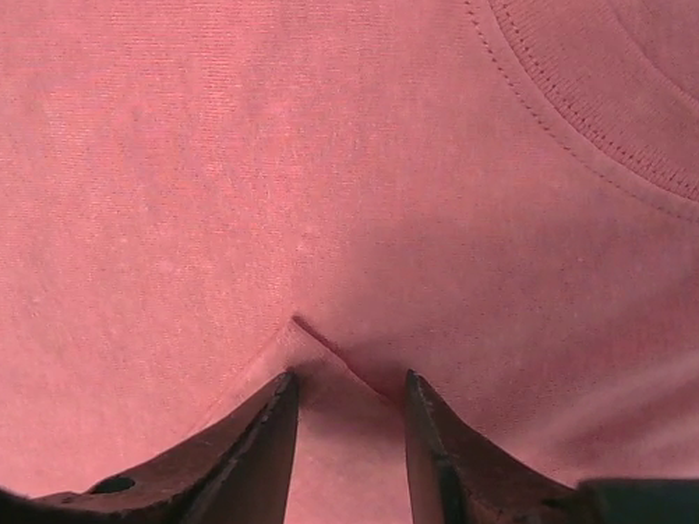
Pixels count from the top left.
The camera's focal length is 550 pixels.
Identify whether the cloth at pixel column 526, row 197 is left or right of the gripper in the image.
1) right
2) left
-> 1) right
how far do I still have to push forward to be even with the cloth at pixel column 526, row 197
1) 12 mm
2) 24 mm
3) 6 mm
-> 2) 24 mm
